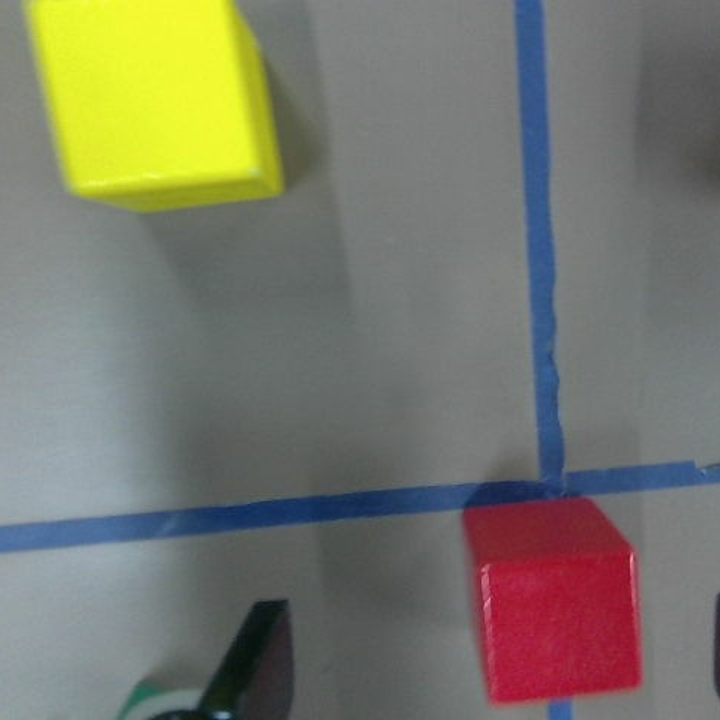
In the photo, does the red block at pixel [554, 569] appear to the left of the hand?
No
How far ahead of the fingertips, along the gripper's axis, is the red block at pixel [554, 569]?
47mm forward.
